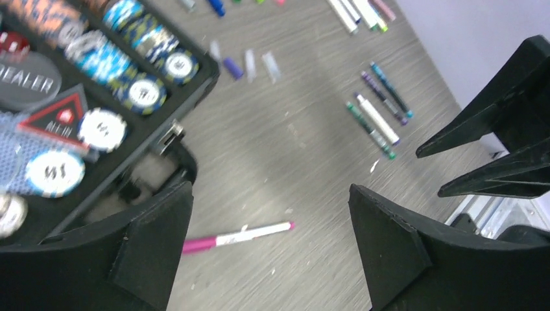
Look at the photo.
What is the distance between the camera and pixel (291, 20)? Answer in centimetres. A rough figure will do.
about 45 cm
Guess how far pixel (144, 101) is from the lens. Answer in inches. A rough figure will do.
about 11 in
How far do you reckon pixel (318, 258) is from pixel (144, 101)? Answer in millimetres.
about 280 mm
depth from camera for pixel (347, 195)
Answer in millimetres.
about 409 mm
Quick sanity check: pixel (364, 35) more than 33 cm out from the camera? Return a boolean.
true
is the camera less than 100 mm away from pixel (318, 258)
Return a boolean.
false
